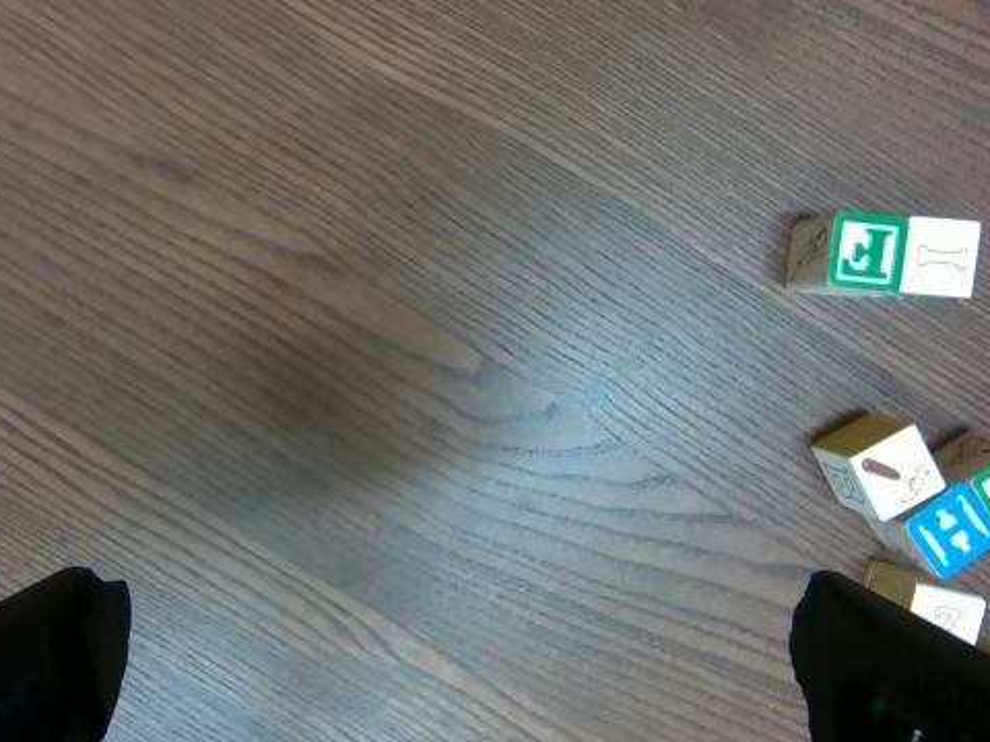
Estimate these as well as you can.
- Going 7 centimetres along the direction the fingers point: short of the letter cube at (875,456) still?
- yep
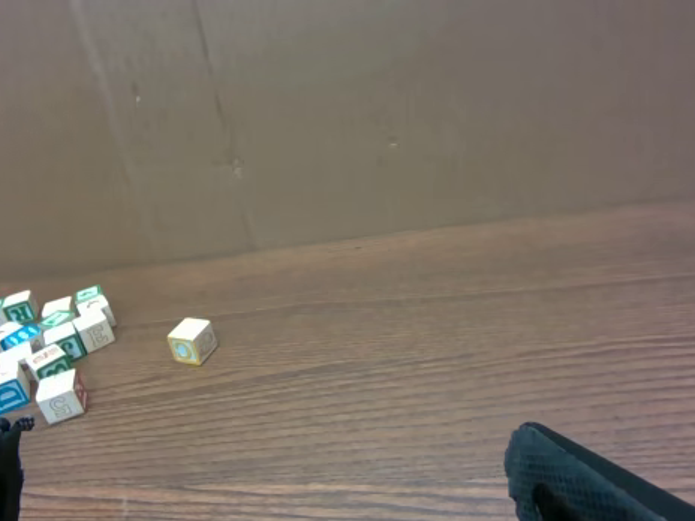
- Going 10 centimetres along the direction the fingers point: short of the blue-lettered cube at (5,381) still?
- yep
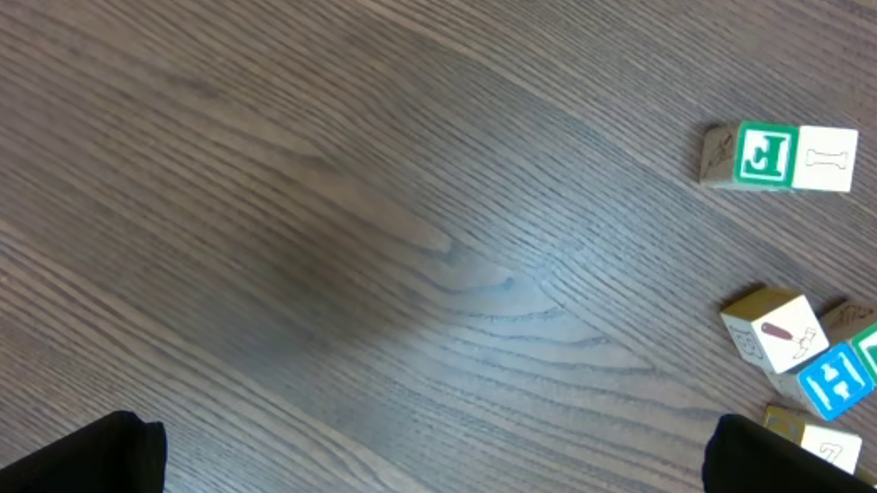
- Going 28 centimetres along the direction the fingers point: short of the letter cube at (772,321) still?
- nope
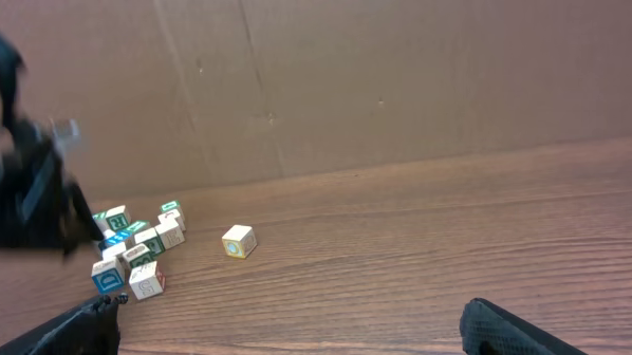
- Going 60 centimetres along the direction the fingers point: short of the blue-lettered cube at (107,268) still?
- nope
